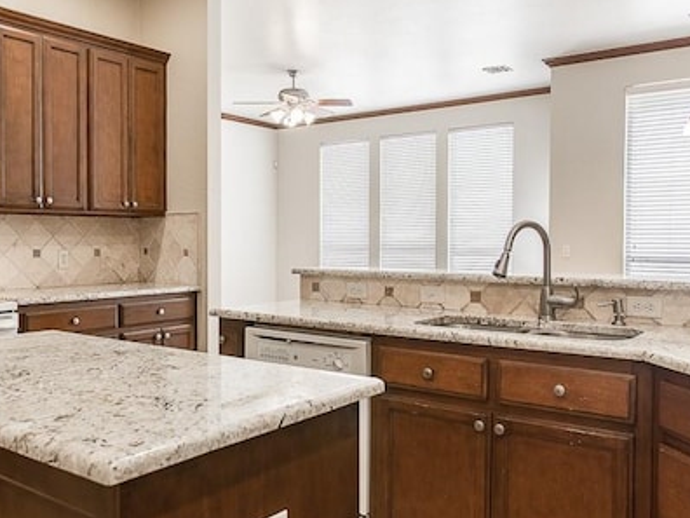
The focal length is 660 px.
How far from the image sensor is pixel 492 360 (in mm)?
2225

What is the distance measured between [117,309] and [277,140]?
5662mm

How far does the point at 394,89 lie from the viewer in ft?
23.5

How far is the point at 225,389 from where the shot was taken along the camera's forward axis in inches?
50.4

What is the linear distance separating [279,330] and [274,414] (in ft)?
5.27

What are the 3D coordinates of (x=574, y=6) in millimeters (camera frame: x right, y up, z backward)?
(1599, 1768, -4667)

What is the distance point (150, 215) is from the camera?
4.11 m

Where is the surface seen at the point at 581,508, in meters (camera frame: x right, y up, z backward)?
(0.73, -0.78, -2.10)

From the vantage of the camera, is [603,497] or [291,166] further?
[291,166]

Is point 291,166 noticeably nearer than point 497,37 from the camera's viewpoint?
No

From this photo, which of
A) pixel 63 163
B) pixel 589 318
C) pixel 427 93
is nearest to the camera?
pixel 589 318

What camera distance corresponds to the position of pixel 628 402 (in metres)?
2.01

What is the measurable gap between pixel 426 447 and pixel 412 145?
6.00 meters

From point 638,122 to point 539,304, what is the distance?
3521 mm

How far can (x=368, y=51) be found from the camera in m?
5.74

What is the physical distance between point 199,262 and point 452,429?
83.9 inches

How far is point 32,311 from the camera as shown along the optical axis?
323cm

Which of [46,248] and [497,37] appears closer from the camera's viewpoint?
[46,248]

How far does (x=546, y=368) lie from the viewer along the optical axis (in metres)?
2.13

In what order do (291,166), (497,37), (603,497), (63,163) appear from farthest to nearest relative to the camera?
(291,166) → (497,37) → (63,163) → (603,497)

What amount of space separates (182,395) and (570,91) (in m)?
5.43

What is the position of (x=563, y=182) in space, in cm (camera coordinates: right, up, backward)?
(191, 67, -587)

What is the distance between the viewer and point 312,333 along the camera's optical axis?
2.62 m
